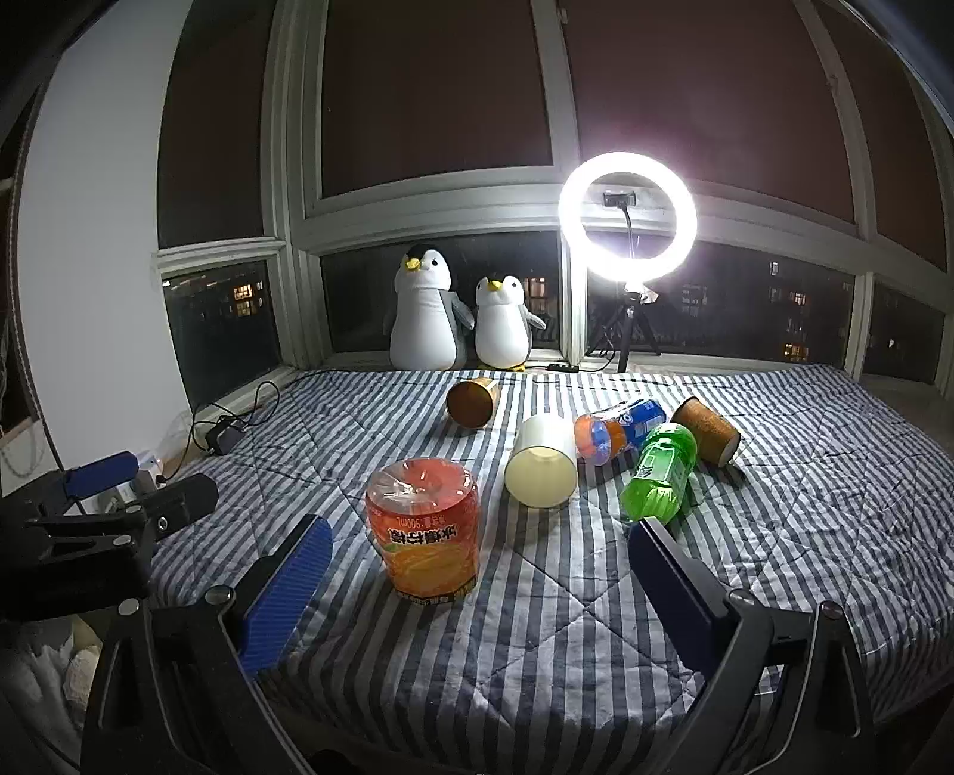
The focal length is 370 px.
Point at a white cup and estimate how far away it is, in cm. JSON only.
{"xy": [541, 468], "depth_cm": 36.7}
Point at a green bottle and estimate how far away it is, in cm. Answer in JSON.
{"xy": [659, 471], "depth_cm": 32.4}
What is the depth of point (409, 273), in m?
0.756
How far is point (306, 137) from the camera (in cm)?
71.3
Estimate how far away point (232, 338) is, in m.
0.761
